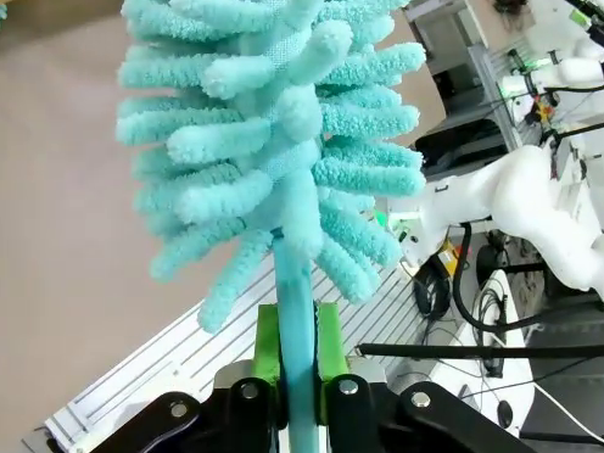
How much is the distance from the surface at (157,303) to the surface at (116,145), in centimeters? Format: JSON
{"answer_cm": 21.1}

Which is closer to the camera if you compare the surface at (157,303) and the surface at (569,84)? Format: JSON
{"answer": "surface at (157,303)"}

What's the length of the vector from the surface at (577,365) to the surface at (7,132), in centimeters? Format: JSON
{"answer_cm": 355.9}

How far away from the viewer does the surface at (457,40) sit, in centimeters? Format: JSON
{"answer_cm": 324.3}

the depth at the surface at (76,247), in centimeters? Format: JSON
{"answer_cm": 48.1}

Report the depth value at the surface at (7,132). (Unit: centimeters) Format: JSON
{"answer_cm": 43.5}

What depth would a depth sensor at the camera report for the surface at (577,365), in centimeters? Format: JSON
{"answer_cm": 276.6}

Depth of the surface at (116,145) from the viewer, in centimeters? Format: JSON
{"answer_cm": 53.0}

